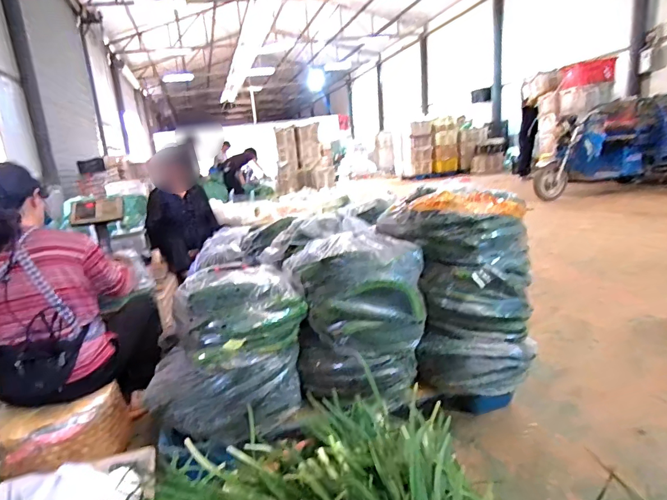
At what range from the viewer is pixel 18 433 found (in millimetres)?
1015

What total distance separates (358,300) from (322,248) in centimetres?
19.1

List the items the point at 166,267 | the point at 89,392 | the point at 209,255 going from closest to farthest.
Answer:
1. the point at 89,392
2. the point at 209,255
3. the point at 166,267

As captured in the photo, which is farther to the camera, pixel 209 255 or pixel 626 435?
pixel 209 255

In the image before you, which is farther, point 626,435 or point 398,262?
point 626,435

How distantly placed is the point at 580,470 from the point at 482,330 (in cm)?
38.4

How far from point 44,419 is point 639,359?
1.877 metres

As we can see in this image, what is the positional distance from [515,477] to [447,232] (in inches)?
25.11

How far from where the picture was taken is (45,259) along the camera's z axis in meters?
1.078

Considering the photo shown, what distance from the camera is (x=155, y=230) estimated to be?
104.58 inches

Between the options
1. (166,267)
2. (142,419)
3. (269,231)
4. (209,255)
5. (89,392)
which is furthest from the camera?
(166,267)

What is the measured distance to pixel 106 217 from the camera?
171.4 cm

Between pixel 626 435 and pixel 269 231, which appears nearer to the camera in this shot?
pixel 626 435

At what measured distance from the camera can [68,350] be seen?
3.574 ft

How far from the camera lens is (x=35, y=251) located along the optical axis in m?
1.065

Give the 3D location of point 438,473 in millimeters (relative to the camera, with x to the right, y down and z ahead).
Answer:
(126, 274, 513)

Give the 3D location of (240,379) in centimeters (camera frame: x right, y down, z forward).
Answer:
(-24.5, 34.0, 104.1)

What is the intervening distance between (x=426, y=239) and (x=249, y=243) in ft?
2.597

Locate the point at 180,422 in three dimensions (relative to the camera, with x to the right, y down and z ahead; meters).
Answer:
(-0.407, 0.461, 1.041)

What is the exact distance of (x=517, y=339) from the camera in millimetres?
1200

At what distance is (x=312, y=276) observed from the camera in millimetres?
1140

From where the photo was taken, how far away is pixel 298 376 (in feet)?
3.755

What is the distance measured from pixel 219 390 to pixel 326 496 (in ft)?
1.793
